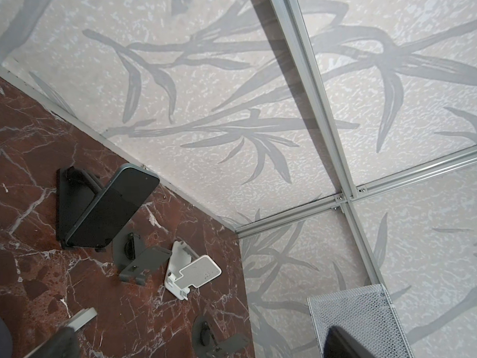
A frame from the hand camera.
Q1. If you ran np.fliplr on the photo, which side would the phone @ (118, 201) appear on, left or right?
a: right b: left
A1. a

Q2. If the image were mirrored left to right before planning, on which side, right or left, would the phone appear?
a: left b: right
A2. b

